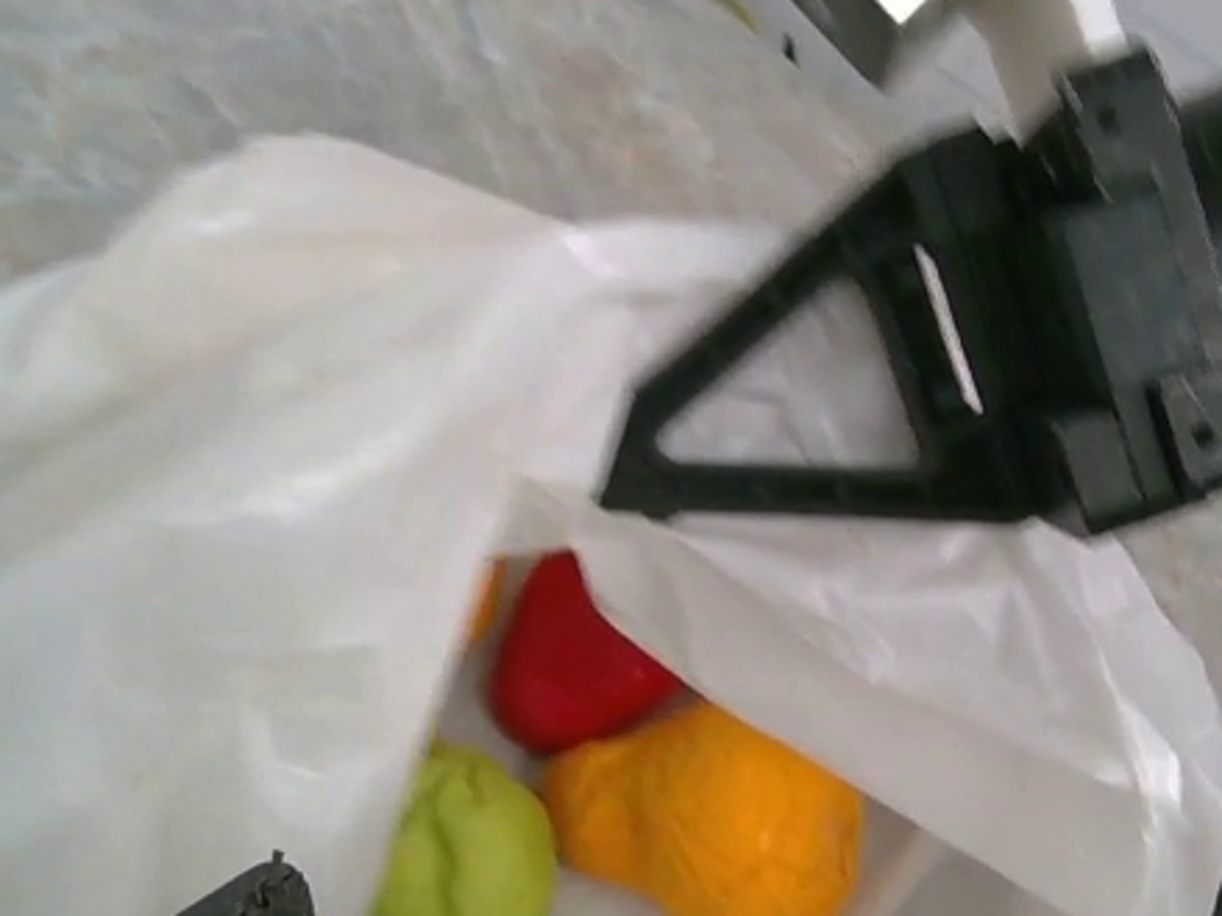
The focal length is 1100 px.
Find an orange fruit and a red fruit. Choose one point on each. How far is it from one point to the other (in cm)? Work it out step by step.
Orange fruit: at (697, 814), depth ≈ 26.7 cm
Red fruit: at (572, 683), depth ≈ 30.7 cm
Gap across the image ≈ 4.6 cm
Depth gap = 30.7 - 26.7 = 4.0 cm
Distance = sqrt(gap across the image^2 + depth gap^2) = sqrt(4.6^2 + 4.0^2) = 6.1 cm
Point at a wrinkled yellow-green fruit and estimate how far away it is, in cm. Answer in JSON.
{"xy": [460, 911], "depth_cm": 24.2}
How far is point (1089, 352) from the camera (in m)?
0.16
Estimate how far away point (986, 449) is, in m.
0.18
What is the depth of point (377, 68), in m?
0.51
